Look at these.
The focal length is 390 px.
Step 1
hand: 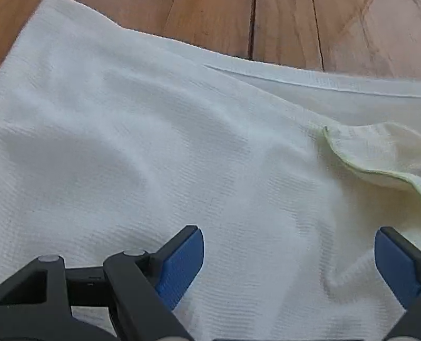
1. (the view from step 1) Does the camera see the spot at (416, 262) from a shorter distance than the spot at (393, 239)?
yes
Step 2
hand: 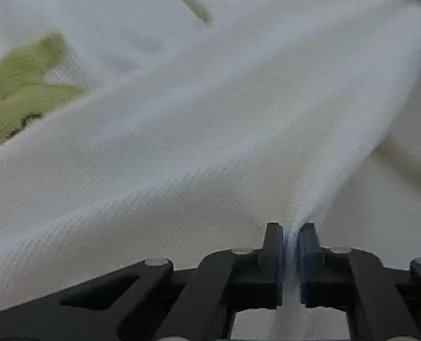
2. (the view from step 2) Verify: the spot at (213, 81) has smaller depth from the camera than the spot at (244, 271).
no
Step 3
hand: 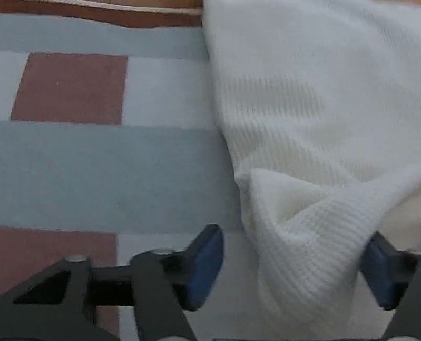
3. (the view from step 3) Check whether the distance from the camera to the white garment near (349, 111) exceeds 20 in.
no
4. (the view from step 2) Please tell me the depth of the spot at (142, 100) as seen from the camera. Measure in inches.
Roughly 8 in.
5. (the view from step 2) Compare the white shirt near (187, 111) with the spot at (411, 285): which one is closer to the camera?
The closer one is the spot at (411, 285).
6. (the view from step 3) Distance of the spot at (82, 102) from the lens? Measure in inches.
Its depth is about 9 in.
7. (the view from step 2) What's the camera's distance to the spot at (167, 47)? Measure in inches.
It's roughly 10 in from the lens.
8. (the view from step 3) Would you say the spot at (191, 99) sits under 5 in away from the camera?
no
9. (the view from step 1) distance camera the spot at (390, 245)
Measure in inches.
Approximately 5 in.
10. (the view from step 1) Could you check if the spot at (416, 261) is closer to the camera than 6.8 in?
yes
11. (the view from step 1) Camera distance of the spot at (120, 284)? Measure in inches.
Roughly 4 in.
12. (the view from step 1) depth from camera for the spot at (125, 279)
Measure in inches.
Close to 4 in.
